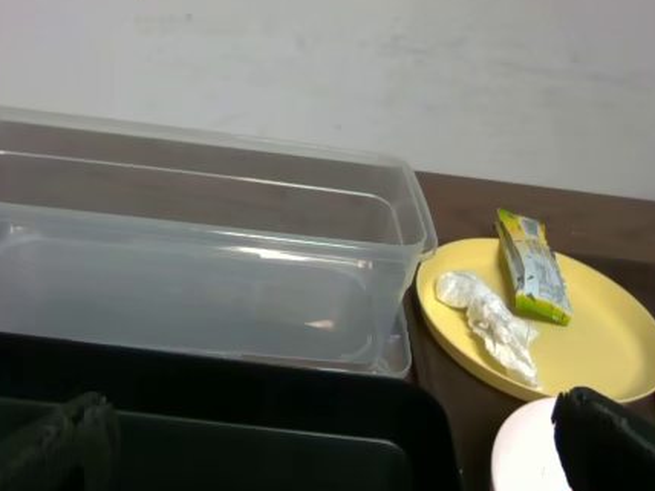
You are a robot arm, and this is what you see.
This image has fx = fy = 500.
What is the true 3D distance from point <518, 40> to point <117, 181>? Answer: 44.0 cm.
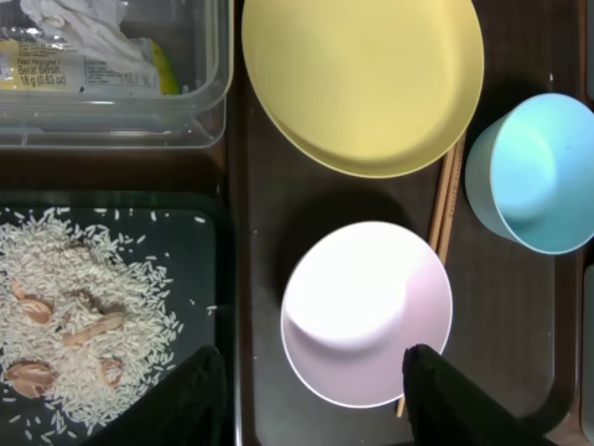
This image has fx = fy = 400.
What is the true 3D distance from point <140, 387> to point <196, 58>? Answer: 21.9 cm.
